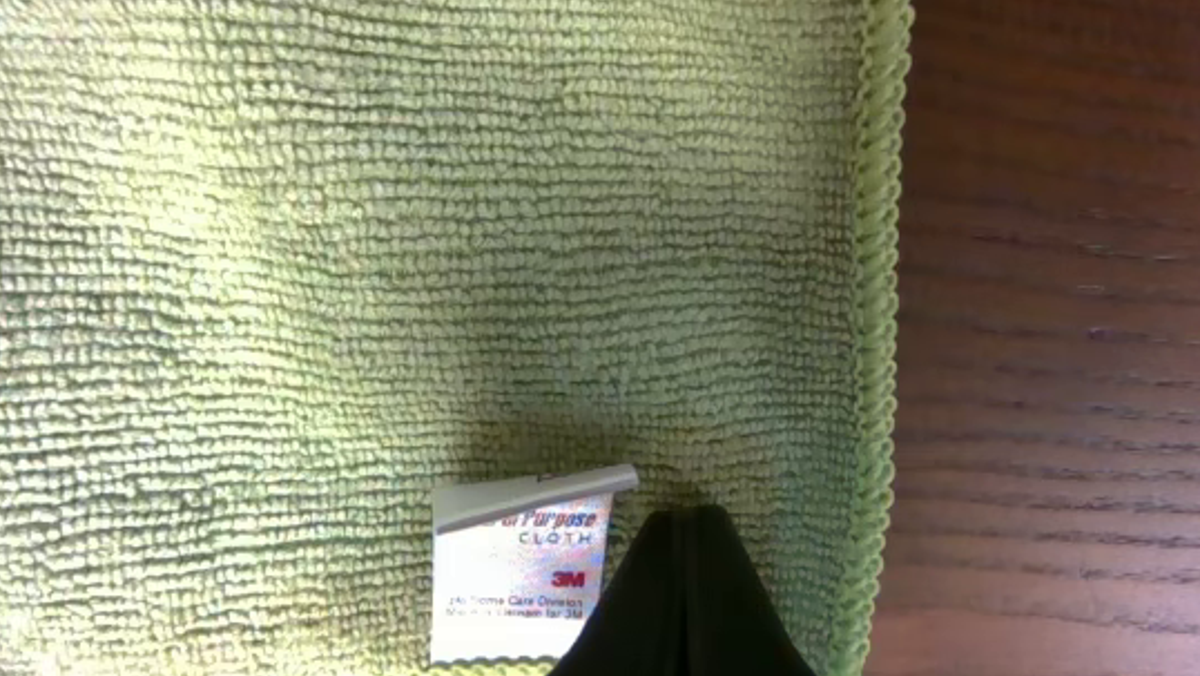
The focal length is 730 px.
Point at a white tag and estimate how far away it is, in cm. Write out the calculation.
Pixel: (518, 563)
Endpoints: (436, 565), (603, 565)
Size in the image = 603 - 436 = 167 px
Actual size ≈ 2.0 cm
Depth = focal length * actual size / size in the image = 730 * 2.0 / 167 = 8.7 cm
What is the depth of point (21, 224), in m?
0.073
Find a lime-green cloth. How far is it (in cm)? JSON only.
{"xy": [433, 166], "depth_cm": 7.8}
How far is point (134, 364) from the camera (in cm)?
7.8
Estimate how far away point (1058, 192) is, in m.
0.092
